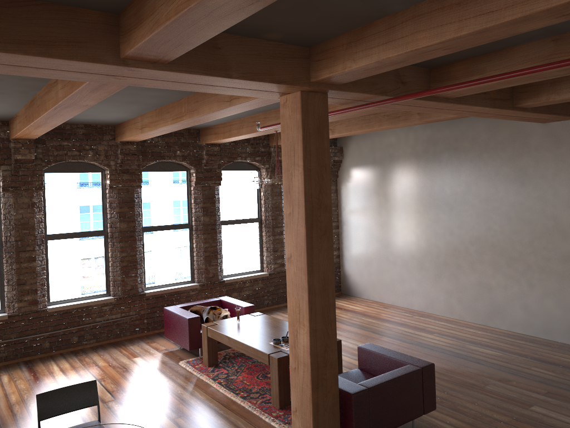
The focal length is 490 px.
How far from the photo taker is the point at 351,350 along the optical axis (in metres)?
6.89

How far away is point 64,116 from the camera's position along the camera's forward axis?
16.6 feet

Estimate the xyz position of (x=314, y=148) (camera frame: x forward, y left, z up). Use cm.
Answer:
(400, -24, 35)

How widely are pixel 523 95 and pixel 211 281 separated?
5.79m

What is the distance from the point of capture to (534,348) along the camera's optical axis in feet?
22.0

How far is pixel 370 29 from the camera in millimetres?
3293

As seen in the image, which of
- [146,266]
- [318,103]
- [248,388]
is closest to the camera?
[318,103]

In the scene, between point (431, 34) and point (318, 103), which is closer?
point (431, 34)

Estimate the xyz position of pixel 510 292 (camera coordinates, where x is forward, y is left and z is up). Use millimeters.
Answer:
(7489, -3420, -1534)

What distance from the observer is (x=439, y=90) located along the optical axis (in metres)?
3.88

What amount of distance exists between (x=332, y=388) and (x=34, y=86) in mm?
3945

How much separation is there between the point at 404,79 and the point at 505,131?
147 inches

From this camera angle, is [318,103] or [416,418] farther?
[416,418]

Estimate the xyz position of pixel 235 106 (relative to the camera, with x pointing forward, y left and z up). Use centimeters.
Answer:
(480, 48, 83)

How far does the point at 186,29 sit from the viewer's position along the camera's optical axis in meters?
2.47

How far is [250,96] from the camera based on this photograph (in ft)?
13.5

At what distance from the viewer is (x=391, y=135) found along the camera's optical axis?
929 cm

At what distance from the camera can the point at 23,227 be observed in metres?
7.02

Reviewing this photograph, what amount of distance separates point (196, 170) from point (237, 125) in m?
1.45

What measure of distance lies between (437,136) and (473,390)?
14.4ft

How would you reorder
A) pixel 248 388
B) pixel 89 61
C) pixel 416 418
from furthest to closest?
pixel 248 388 → pixel 416 418 → pixel 89 61

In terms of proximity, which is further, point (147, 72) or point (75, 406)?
point (75, 406)

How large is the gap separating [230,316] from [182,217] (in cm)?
209
